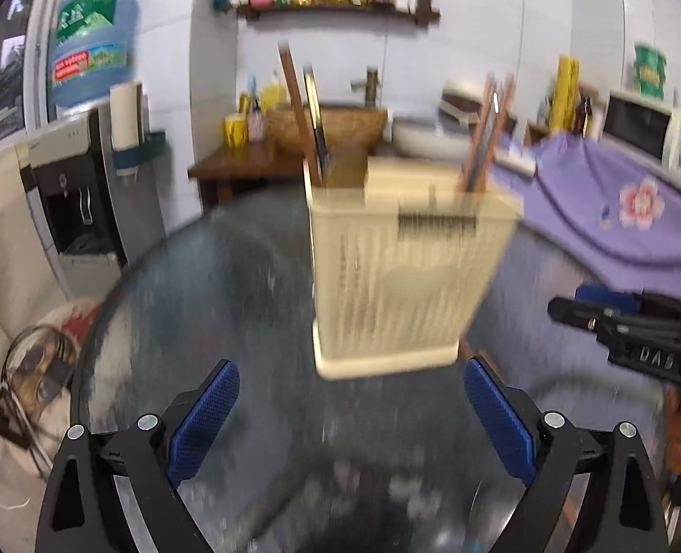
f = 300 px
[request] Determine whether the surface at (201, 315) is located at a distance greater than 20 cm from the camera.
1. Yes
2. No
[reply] 1
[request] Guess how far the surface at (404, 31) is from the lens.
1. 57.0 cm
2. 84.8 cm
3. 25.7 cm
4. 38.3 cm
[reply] 2
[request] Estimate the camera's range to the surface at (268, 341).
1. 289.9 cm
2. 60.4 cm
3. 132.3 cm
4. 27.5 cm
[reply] 4
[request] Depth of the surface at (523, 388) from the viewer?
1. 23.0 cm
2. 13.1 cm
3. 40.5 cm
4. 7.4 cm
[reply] 1
